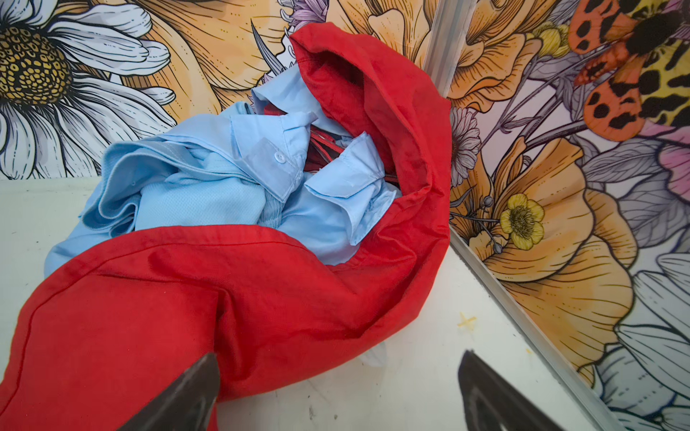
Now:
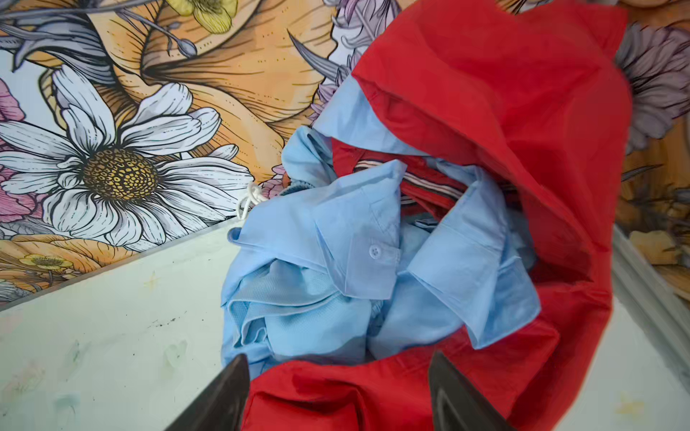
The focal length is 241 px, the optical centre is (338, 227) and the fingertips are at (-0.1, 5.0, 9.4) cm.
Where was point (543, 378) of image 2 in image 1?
[406, 283]
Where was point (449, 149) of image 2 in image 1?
[348, 109]
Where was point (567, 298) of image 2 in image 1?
[421, 234]
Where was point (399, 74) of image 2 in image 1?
[320, 36]
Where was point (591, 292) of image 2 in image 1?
[436, 228]
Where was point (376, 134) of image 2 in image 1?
[301, 108]
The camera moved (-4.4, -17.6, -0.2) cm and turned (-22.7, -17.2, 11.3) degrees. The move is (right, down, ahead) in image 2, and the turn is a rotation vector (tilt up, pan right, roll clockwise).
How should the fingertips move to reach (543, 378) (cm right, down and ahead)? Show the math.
In image 1: (406, 283)
Lens distortion: small
With the camera's turn undone = (406, 283) rotated by (22.7, 17.2, -11.3) degrees = (496, 162)
Disparity in y = 162 - 378 = -216 px
Pixels from centre = 162 - 227 = -65 px
Depth = (focal length × move down - pixels from centre × move ahead) / disparity = (241 × (-17.6) - (-65) × (-0.2)) / (-216) = (-4241.6 - 13) / (-216) = -4254.6 / (-216) = 19.7 cm
Right of the camera ≈ 16.8 cm
Down from the camera ≈ 11.5 cm
Offset = (right, down, depth) - fingertips = (16.8, 11.5, 19.7) - (-0.1, 5.0, 9.4) = (16.9, 6.5, 10.3) cm
If I closed now, would that point be between the fingertips? no
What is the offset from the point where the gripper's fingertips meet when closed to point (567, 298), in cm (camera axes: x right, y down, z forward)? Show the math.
In image 1: (421, 234)
Lens distortion: small
With the camera's turn undone = (421, 234) rotated by (22.7, 17.2, -11.3) degrees = (517, 95)
Disparity in y = 95 - 298 = -203 px
Pixels from centre = 95 - 227 = -132 px
Depth = (focal length × move down - pixels from centre × move ahead) / disparity = (241 × (-17.6) - (-132) × (-0.2)) / (-203) = (-4241.6 - 26.4) / (-203) = -4268 / (-203) = 21.0 cm
Right of the camera ≈ 19.9 cm
Down from the camera ≈ 5.8 cm
Offset = (right, down, depth) - fingertips = (19.9, 5.8, 21.0) - (-0.1, 5.0, 9.4) = (20.0, 0.8, 11.6) cm
If I closed now, would that point be between the fingertips? no
